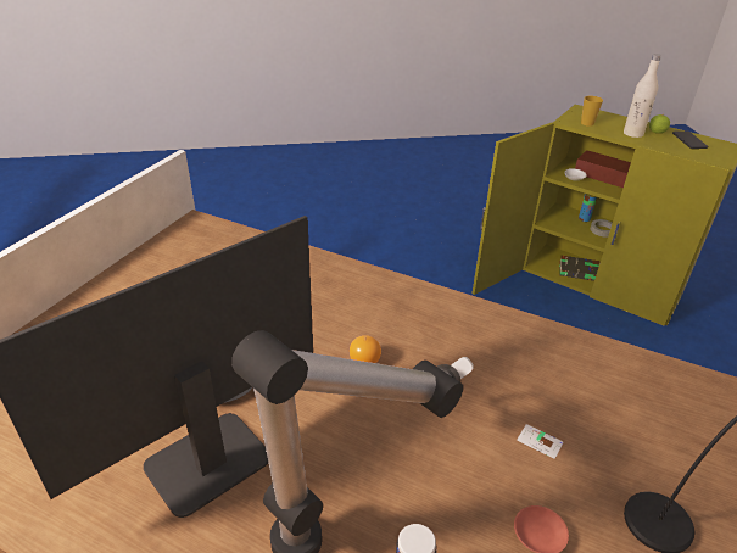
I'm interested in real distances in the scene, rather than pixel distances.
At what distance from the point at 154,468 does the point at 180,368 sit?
0.292m

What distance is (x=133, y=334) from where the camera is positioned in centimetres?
98.1

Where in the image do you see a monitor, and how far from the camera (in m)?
(156,370), 1.050 m

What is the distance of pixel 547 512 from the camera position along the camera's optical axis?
1175mm

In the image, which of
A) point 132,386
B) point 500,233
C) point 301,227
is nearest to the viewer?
point 132,386

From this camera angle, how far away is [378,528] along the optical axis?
3.797ft

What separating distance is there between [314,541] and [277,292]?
1.491ft

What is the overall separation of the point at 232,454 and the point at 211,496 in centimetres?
10.0

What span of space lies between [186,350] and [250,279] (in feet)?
0.541

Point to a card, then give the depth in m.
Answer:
[540,441], 1.327 m

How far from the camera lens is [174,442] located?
1292mm

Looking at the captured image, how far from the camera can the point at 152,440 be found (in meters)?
1.122

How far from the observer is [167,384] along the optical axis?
1.081 m

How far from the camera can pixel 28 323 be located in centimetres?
159.5

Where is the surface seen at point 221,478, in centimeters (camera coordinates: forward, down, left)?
(122.5, 40.3, 29.5)

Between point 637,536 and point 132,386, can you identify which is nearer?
point 132,386

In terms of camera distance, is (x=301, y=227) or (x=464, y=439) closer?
(x=301, y=227)

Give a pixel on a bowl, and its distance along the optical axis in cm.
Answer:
(541, 530), 115.7 cm

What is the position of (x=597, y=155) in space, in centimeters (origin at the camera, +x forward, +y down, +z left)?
(263.3, -51.9, -97.9)

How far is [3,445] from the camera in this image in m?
1.289
